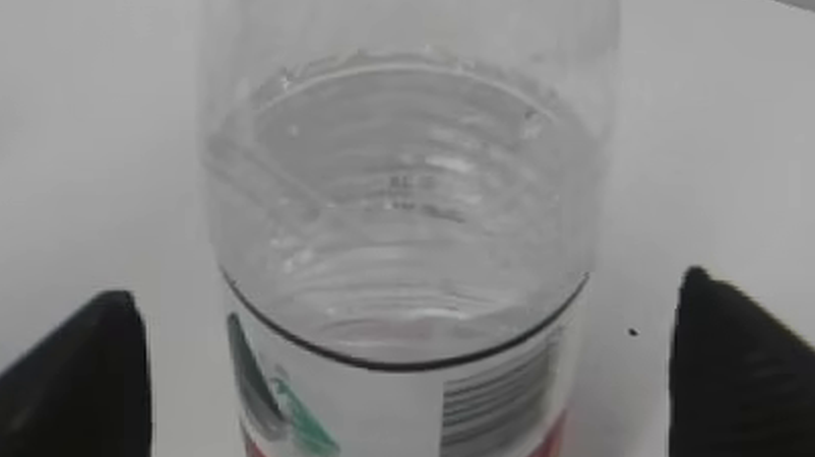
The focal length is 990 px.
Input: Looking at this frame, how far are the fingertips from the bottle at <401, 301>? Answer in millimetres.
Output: Estimated at 14 millimetres.
